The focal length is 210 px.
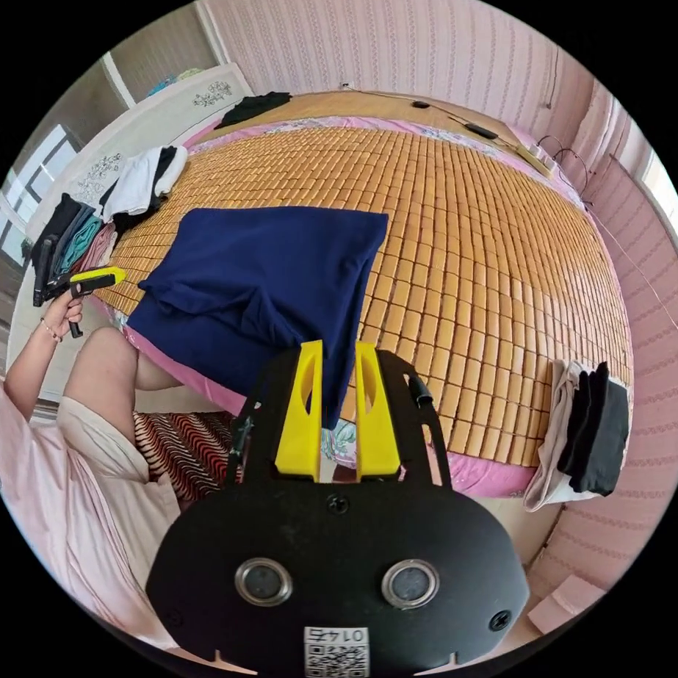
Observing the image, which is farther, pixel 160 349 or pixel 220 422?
pixel 220 422

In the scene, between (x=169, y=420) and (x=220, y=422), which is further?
(x=220, y=422)

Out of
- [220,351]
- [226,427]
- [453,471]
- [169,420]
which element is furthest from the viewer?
[226,427]

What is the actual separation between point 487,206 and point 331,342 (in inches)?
15.92

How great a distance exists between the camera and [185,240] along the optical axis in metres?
0.315

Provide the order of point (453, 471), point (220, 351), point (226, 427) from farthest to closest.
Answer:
point (226, 427) > point (220, 351) > point (453, 471)

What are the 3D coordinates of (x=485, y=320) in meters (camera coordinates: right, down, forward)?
(0.191, -0.025, 0.229)

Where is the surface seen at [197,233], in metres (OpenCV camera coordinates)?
(-0.275, -0.205, 0.317)

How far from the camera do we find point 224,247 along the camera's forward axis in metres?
0.291

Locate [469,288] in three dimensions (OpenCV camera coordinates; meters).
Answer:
(0.176, -0.069, 0.242)

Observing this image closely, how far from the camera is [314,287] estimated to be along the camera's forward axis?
0.245 meters

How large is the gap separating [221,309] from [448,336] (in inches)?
11.70

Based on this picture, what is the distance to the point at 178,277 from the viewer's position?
0.285m

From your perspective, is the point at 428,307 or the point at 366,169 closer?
the point at 428,307

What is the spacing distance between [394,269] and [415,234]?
0.076 metres

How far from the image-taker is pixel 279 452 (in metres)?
0.061

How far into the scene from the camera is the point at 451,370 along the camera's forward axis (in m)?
0.216

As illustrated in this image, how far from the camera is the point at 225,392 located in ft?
0.822

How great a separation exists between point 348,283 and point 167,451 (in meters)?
0.412

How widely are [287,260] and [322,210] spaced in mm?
103

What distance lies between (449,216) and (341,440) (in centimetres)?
37.6

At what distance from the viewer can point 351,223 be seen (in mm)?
266

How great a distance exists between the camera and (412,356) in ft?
0.741
